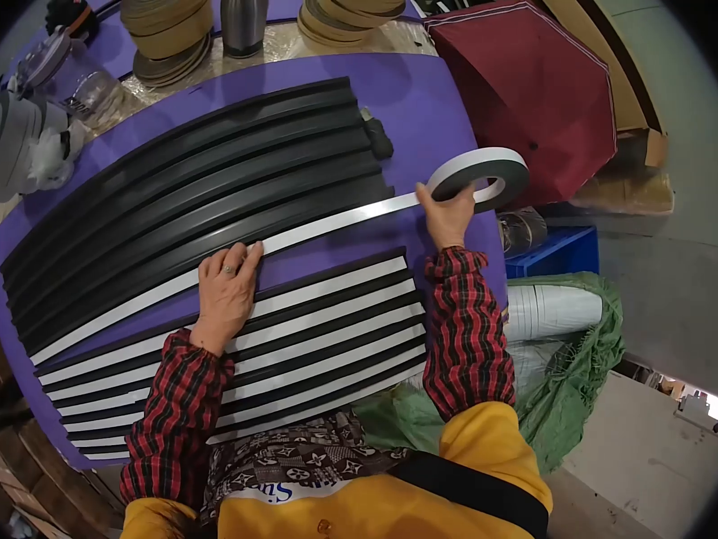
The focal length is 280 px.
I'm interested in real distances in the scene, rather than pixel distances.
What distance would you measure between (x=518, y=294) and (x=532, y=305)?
0.055 meters

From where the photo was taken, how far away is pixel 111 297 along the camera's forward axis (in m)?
0.286

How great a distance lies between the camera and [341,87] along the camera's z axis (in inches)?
14.55

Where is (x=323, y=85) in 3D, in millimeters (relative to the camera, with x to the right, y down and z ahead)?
(-50, -287, 358)

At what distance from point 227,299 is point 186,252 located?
0.093 meters

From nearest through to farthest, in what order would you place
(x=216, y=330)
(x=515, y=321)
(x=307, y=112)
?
(x=216, y=330), (x=307, y=112), (x=515, y=321)

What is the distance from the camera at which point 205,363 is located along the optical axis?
279mm

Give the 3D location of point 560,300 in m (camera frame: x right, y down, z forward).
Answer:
(0.588, 0.079, 0.645)

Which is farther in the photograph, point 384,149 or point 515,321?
point 515,321

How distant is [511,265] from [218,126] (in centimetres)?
106.4

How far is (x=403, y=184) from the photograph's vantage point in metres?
0.417

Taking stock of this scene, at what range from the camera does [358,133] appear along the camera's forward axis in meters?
0.390

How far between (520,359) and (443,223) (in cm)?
81.9

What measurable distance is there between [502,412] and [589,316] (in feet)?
2.097

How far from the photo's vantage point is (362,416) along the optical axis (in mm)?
947

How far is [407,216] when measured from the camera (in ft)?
1.449

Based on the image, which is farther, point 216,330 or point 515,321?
point 515,321

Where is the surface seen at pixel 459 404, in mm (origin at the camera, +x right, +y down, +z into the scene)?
(121, 157, 284)

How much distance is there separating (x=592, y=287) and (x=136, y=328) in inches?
42.17

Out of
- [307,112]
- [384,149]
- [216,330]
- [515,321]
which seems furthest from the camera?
[515,321]

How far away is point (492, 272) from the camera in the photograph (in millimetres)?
502

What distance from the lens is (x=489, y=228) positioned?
1.615 feet

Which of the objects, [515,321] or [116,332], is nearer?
[116,332]
